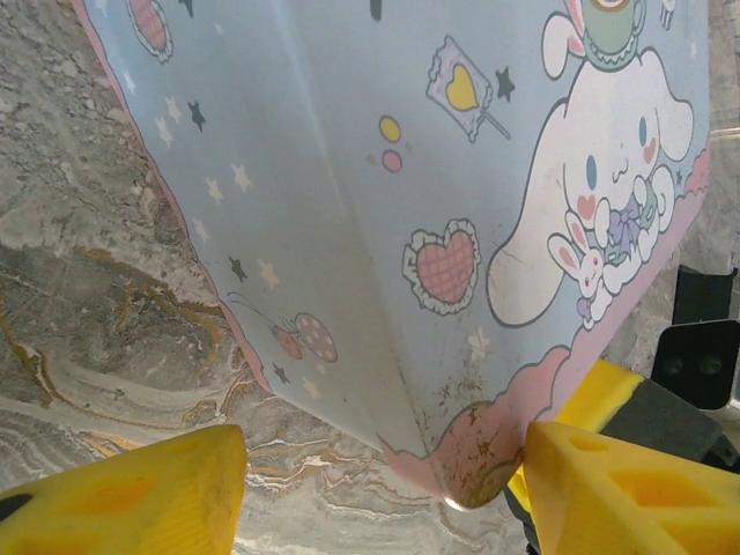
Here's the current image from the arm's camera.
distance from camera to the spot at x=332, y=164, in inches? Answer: I'd estimate 2.4 in.
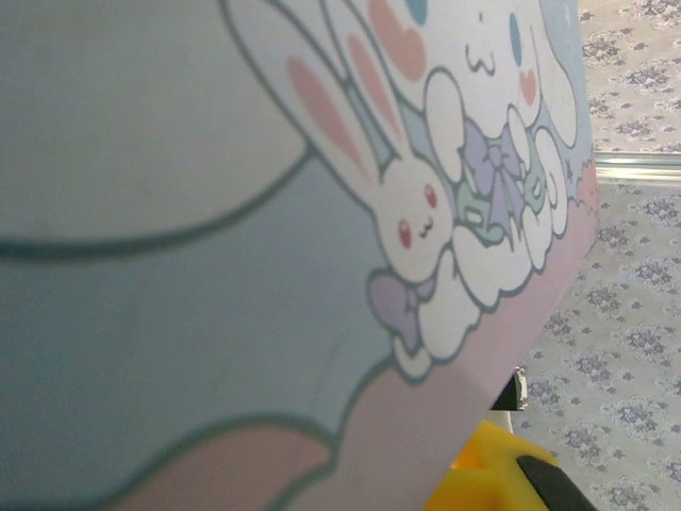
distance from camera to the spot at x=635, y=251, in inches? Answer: I'd estimate 27.5 in.
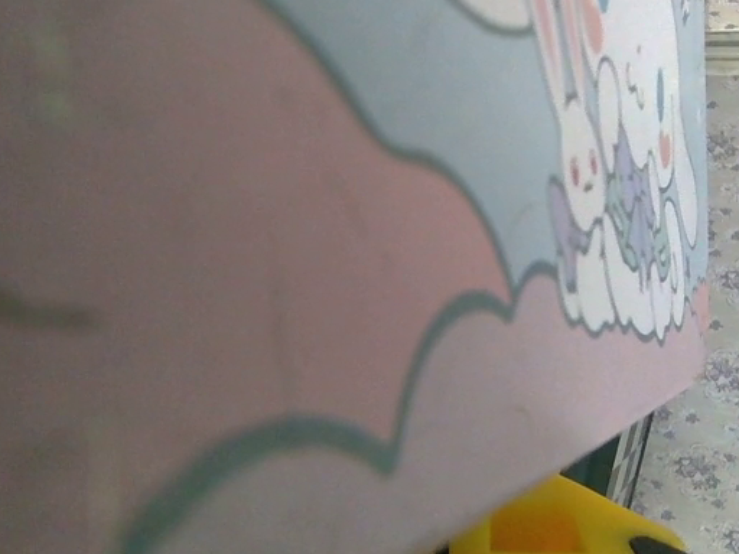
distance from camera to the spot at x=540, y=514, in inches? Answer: I'd estimate 2.6 in.
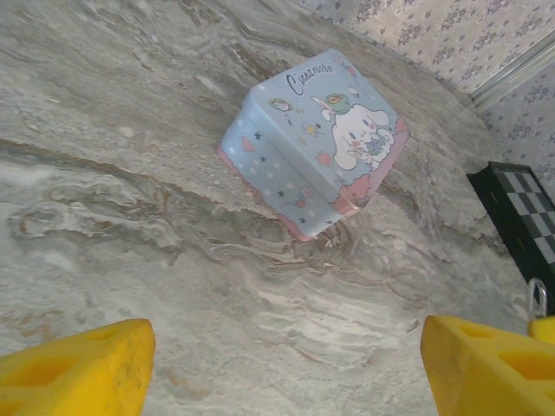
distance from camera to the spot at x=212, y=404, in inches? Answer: I'd estimate 8.4 in.
